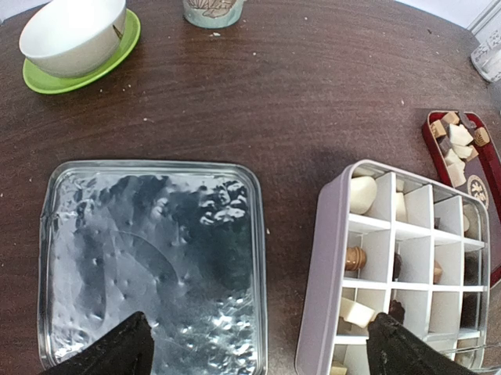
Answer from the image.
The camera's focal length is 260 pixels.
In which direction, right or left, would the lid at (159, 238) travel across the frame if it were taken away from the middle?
left
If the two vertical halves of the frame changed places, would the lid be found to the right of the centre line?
yes
